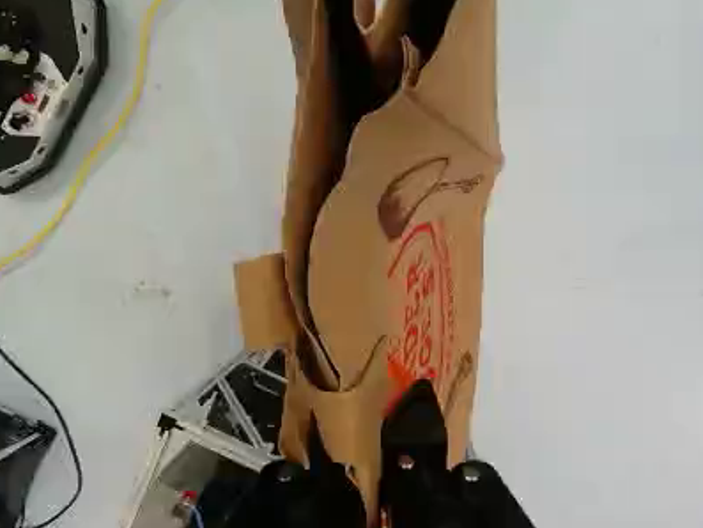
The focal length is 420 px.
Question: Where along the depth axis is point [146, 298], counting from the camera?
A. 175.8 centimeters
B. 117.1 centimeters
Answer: B

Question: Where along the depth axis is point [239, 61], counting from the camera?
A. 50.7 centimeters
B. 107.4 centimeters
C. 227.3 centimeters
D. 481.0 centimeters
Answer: B

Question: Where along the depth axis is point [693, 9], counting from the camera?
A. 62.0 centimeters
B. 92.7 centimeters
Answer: B

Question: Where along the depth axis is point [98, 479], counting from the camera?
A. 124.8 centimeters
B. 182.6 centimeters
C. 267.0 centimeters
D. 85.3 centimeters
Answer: A

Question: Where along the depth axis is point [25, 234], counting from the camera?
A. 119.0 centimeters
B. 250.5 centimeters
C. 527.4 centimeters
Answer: A

